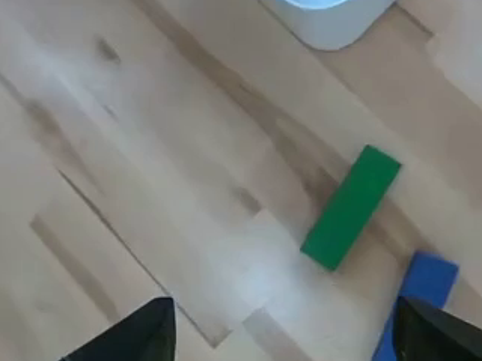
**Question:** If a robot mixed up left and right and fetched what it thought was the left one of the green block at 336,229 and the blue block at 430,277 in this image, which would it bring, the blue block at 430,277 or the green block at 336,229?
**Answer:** the blue block

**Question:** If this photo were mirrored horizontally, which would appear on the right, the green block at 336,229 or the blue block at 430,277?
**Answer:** the green block

